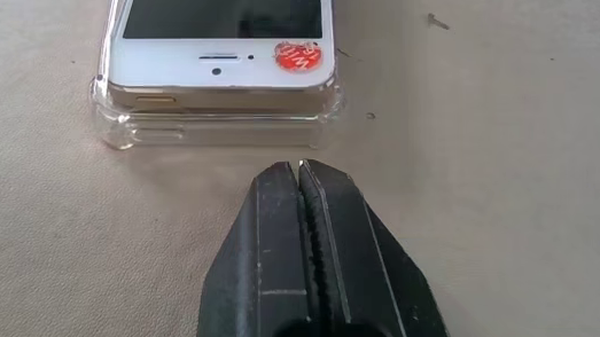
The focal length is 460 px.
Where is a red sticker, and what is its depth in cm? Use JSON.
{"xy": [297, 57], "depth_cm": 10.7}
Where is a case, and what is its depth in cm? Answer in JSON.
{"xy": [124, 126], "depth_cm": 10.7}
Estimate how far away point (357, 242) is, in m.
0.067
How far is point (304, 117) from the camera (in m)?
0.110
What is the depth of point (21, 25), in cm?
13.3
